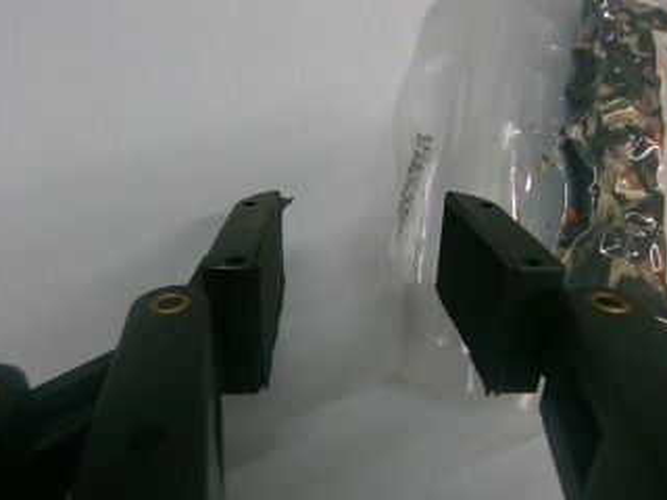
<question>depth from camera for the point at column 403, row 471</question>
<answer>About 0.094 meters from the camera.</answer>
<question>What distance separates the packet at column 517, row 157 from the point at column 399, row 123?</question>
<answer>About 0.034 meters apart.</answer>
<question>How much distance lies between the point at column 315, row 269 and the point at column 632, row 55, point to point?</question>
<answer>0.128 meters or so.</answer>
<question>Which of the packet at column 517, row 157 and the point at column 96, row 326 is at the front, depth-wise?</question>
<answer>Going with the point at column 96, row 326.</answer>
<question>Need the farther of the point at column 315, row 269 and the point at column 622, row 38 from the camera.</question>
<answer>I'd go with the point at column 622, row 38.</answer>
<question>Tell me how far into the scene the point at column 399, row 123 sits, measured from the camera.</question>
<answer>It's 0.132 meters away.</answer>
<question>Which object has the greater depth, the point at column 632, row 55 or the point at column 497, row 303?</question>
<answer>The point at column 632, row 55 is the farther one.</answer>
